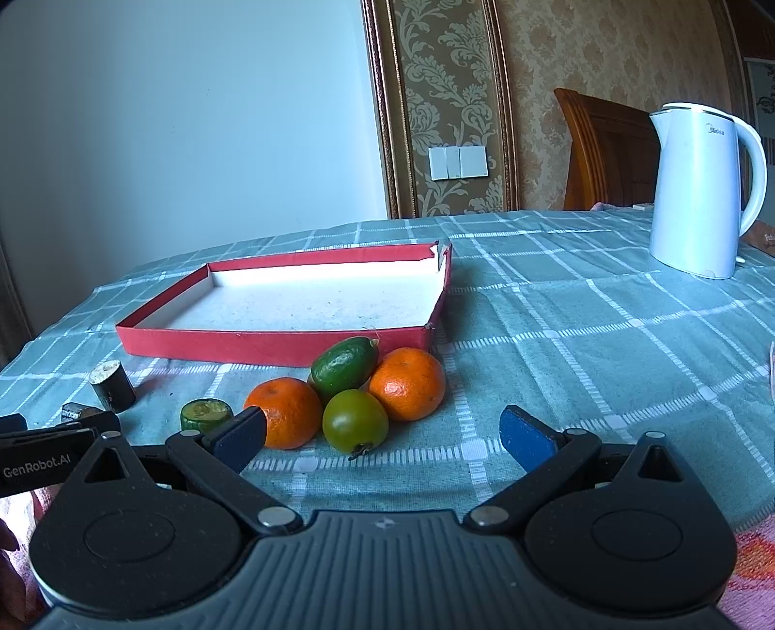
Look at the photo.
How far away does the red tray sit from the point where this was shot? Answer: 10 inches
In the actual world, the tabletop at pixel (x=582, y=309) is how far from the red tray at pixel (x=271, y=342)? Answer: 11 inches
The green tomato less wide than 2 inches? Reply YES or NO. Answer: YES
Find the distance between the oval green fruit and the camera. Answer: 8 inches
